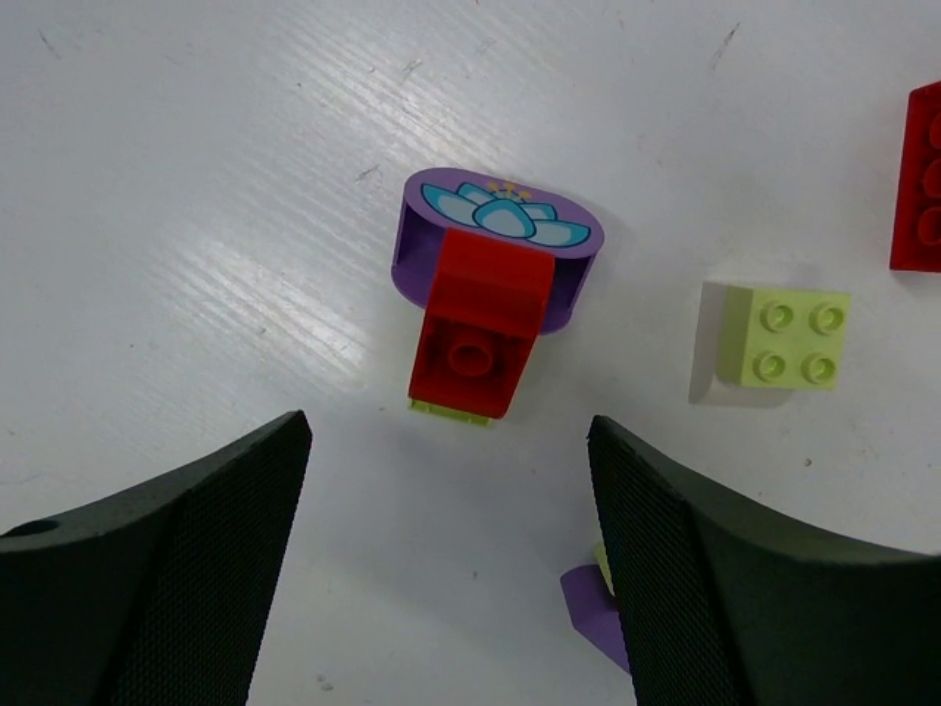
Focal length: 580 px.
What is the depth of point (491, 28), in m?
0.199
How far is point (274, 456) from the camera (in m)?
0.126
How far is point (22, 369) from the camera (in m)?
0.221
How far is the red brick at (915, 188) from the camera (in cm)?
20.5
